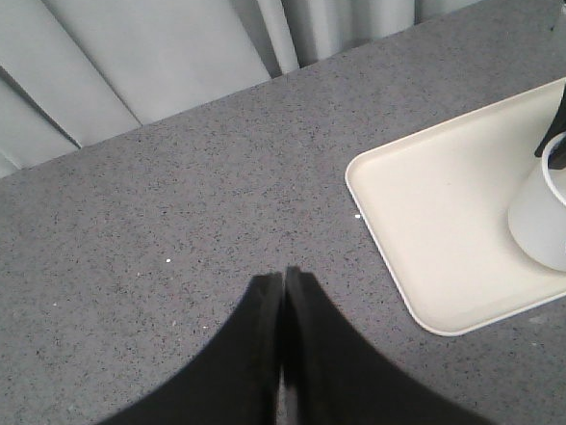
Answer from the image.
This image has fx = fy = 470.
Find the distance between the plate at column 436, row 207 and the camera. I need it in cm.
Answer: 48.7
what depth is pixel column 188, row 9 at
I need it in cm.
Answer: 53.8
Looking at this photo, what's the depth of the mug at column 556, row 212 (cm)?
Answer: 35.6
